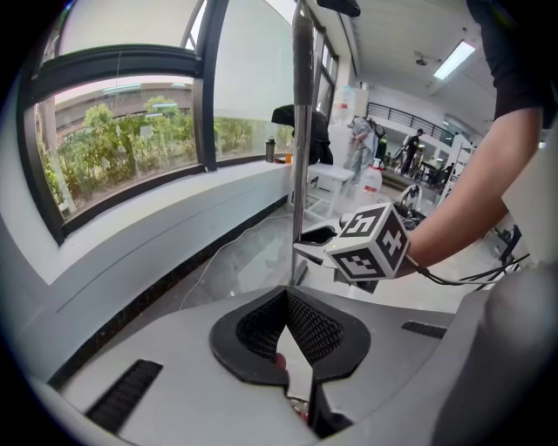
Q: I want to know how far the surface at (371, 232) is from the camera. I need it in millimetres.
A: approximately 119 millimetres
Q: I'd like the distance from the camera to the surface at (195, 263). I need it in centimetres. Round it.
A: approximately 60 centimetres
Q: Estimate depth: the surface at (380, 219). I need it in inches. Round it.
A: approximately 5 inches
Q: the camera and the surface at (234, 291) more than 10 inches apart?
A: yes
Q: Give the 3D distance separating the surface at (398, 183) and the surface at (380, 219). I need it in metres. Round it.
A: approximately 4.06 metres
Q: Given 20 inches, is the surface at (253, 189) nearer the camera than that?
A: no
